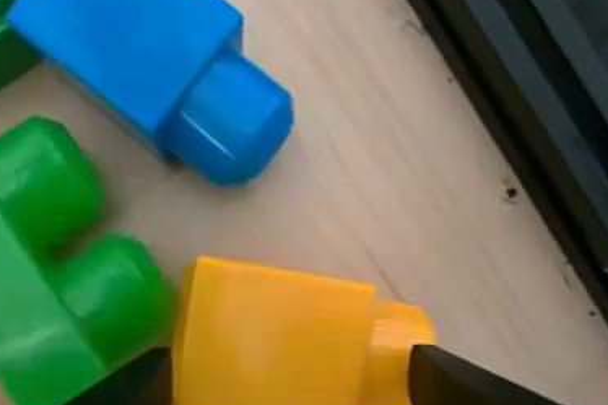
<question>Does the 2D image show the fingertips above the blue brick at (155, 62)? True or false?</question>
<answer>false</answer>
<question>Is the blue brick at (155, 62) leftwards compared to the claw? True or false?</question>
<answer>true</answer>
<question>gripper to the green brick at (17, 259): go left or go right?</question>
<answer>left</answer>
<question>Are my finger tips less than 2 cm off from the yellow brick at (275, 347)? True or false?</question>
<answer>true</answer>
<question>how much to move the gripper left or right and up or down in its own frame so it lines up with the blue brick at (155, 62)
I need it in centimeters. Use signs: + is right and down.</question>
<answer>-2.7, -5.9</answer>
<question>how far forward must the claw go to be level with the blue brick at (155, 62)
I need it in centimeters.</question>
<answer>1.6</answer>
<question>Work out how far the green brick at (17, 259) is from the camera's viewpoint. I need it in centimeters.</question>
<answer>10.3</answer>
